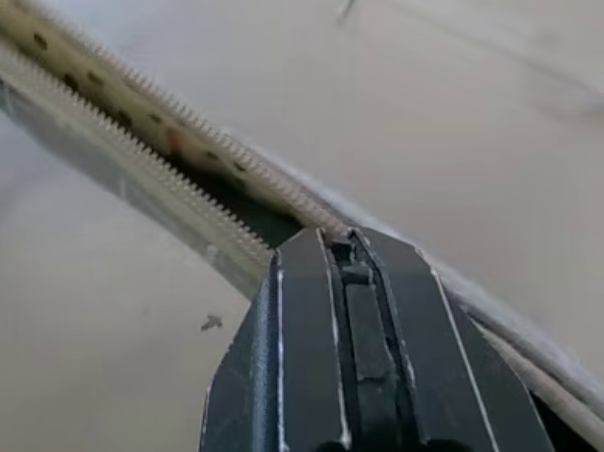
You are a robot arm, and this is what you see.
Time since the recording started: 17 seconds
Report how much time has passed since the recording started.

17 seconds have passed since the recording started.

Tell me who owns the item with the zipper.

Can't tell from the photo

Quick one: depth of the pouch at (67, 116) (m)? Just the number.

0.111

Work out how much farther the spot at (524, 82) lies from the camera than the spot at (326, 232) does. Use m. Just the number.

0.206

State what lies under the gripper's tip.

An open, pale zipper

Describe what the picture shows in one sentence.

A dark gripper is positioned over an open, pale zipper with a dark-spotted lining, against a light, blurry background.

